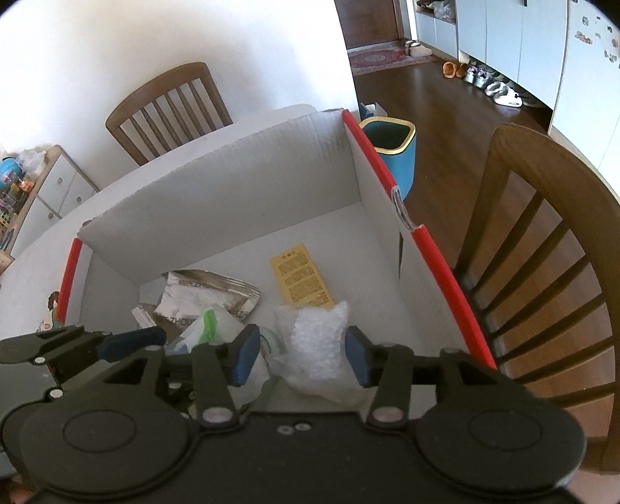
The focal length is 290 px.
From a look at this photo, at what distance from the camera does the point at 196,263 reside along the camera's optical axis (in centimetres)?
30.2

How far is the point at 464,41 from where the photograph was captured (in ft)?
4.707

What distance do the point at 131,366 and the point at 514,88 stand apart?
2275 mm

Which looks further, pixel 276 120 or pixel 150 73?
pixel 150 73

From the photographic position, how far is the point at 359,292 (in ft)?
0.777

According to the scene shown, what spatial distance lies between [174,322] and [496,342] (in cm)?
54.3

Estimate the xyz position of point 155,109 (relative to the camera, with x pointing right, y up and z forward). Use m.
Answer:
(-0.582, 0.610, 0.904)

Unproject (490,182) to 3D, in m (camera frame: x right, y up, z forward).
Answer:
(0.275, 0.121, 0.350)

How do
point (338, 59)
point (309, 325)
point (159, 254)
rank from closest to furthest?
point (309, 325) → point (159, 254) → point (338, 59)

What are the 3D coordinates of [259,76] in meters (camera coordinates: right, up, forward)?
(-0.178, 0.750, 0.969)

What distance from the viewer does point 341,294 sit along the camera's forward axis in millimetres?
240

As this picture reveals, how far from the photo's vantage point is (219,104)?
0.928 metres

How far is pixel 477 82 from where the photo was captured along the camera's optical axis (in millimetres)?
1504

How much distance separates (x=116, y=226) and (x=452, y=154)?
151.5 cm

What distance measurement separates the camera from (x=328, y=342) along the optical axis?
0.165 meters

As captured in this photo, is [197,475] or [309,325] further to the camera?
[309,325]

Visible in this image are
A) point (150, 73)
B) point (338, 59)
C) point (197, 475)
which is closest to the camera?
point (197, 475)

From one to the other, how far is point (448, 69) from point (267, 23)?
1694 mm

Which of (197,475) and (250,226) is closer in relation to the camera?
(197,475)

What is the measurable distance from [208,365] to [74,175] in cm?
143.3

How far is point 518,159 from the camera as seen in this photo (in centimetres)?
28.1

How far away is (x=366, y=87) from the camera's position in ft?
5.905

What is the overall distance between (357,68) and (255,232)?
7.719 ft
